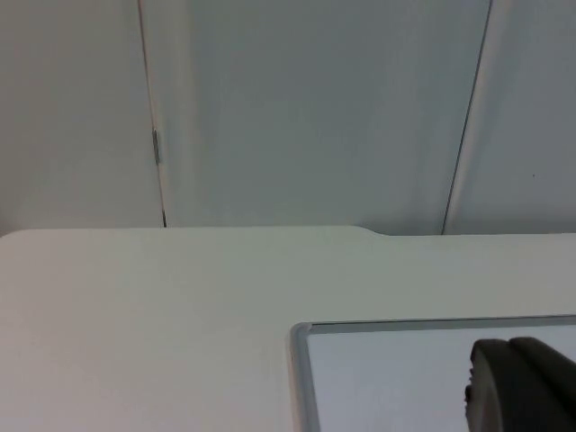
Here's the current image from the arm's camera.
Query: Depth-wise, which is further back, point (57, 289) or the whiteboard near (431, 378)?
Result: point (57, 289)
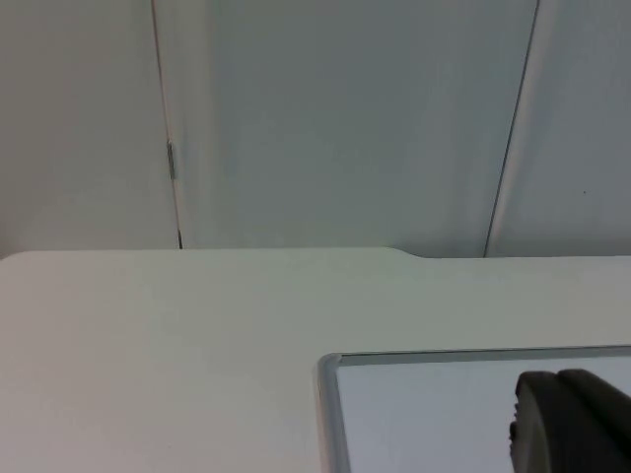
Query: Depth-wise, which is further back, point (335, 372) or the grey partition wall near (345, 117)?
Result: the grey partition wall near (345, 117)
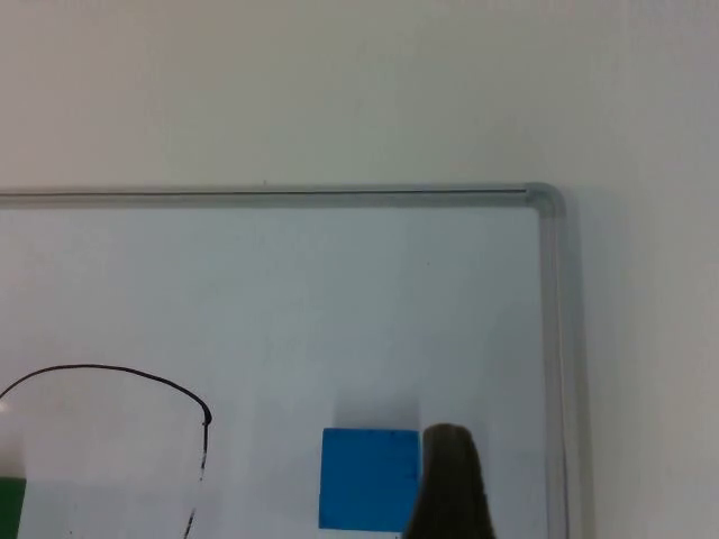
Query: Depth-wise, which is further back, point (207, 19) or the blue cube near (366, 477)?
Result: point (207, 19)
